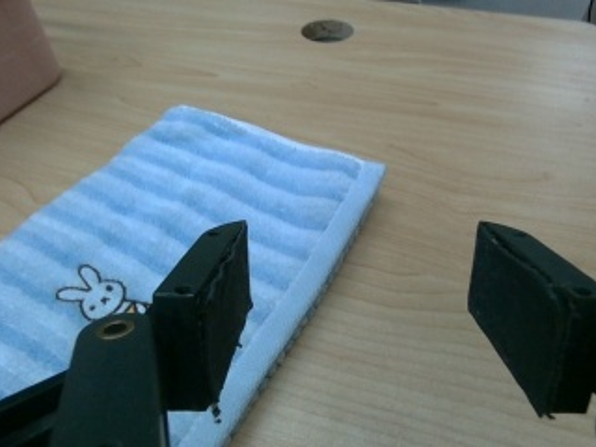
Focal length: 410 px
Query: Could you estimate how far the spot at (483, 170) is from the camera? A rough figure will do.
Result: 9 inches
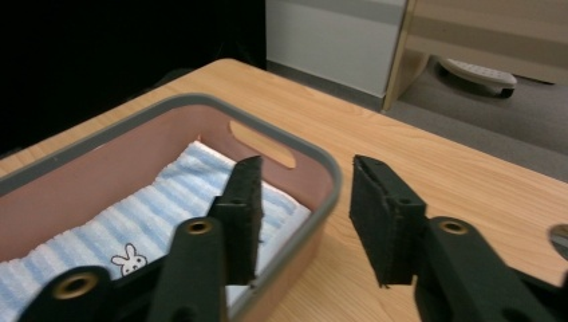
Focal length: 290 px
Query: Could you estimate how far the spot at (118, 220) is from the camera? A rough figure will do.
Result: 10 inches
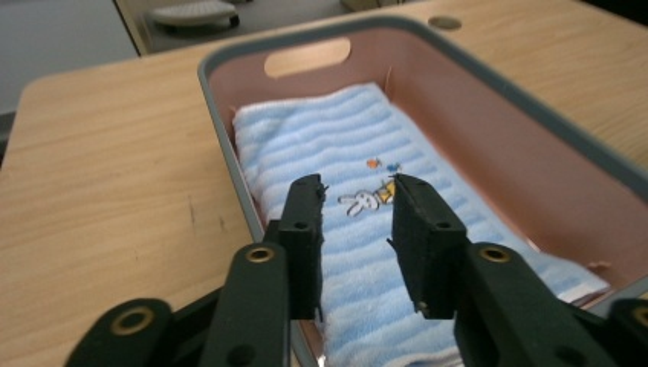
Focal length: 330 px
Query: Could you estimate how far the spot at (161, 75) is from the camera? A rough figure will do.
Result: 16 inches
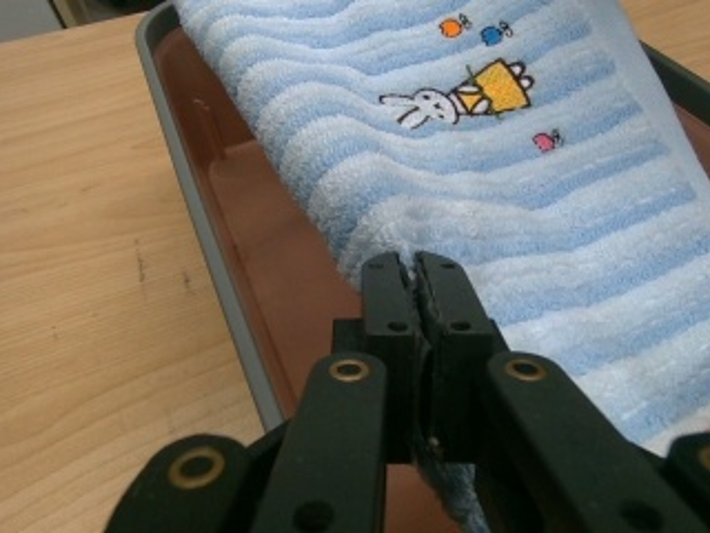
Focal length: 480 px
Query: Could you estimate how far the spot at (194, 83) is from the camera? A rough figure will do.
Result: 10 inches
